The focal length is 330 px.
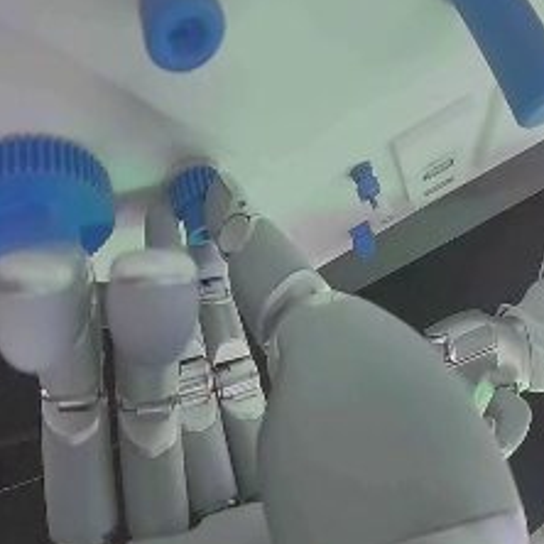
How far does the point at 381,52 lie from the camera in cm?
9.0

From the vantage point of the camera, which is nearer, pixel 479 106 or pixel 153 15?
pixel 153 15

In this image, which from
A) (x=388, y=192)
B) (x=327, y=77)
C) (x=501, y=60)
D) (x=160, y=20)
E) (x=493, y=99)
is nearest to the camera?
(x=160, y=20)

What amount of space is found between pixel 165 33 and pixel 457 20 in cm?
8.9

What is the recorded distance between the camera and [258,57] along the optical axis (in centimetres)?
7.8

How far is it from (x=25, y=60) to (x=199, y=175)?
2.71 inches

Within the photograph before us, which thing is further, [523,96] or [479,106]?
[479,106]

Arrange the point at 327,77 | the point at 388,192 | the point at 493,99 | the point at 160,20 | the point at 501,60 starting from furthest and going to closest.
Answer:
the point at 388,192, the point at 493,99, the point at 327,77, the point at 501,60, the point at 160,20

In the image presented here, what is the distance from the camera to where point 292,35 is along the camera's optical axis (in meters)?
0.075

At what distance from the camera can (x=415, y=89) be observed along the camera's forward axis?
12.7 centimetres

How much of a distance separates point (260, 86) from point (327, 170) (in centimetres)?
9.1

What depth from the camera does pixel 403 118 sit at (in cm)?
14.6

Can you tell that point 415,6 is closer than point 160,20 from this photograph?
No

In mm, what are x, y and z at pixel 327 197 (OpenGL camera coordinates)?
(34, 38, -205)

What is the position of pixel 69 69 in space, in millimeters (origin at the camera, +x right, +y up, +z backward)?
(-48, 39, -66)

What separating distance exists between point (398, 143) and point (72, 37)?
155mm

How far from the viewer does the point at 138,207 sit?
0.423 feet

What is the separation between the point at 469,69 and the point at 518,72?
3.06 inches

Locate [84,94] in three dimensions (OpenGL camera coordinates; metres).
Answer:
(-0.048, 0.037, -0.074)

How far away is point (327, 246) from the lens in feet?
0.986

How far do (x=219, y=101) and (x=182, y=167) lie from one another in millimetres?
39

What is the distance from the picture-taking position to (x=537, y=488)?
95.3 centimetres

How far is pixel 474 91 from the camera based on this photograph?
0.140m
